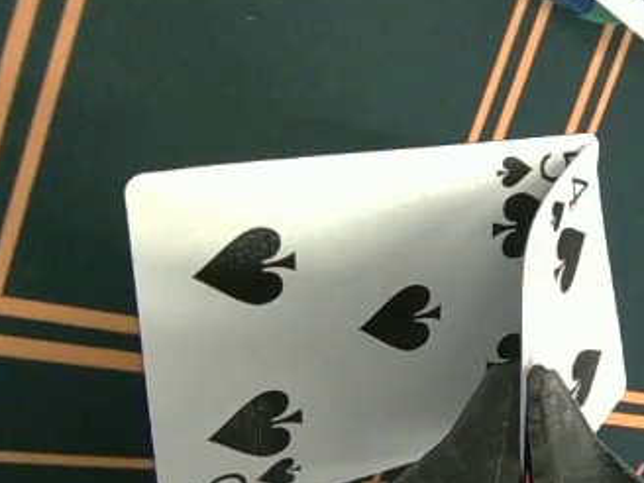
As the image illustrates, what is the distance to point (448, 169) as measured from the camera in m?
0.150

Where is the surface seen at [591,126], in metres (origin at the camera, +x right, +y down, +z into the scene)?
(0.052, -0.023, 0.161)

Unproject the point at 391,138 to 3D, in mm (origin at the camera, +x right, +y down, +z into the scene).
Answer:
(12, -17, 146)

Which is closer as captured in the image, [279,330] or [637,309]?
[279,330]

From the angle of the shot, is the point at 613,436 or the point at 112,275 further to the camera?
the point at 613,436

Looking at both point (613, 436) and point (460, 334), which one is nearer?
point (460, 334)

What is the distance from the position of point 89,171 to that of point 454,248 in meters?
0.061

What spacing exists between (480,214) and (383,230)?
19mm

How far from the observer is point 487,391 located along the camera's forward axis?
0.124m

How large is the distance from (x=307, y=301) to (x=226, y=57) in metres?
0.041

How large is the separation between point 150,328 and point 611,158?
0.302ft

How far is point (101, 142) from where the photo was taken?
0.130 m

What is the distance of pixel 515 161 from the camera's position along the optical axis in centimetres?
15.4

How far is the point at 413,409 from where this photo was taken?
16.2cm

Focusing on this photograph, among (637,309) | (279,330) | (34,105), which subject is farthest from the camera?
(637,309)

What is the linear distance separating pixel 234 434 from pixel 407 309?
36 millimetres

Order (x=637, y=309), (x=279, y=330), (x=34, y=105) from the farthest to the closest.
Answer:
(x=637, y=309), (x=279, y=330), (x=34, y=105)

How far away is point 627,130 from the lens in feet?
0.541

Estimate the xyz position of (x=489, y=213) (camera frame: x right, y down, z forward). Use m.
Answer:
(0.031, -0.005, 0.155)

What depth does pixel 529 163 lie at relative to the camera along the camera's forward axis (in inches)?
6.12

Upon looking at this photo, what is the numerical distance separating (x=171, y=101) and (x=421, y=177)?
0.138 feet

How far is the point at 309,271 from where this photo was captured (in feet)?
0.481

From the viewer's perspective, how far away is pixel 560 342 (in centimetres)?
16.3
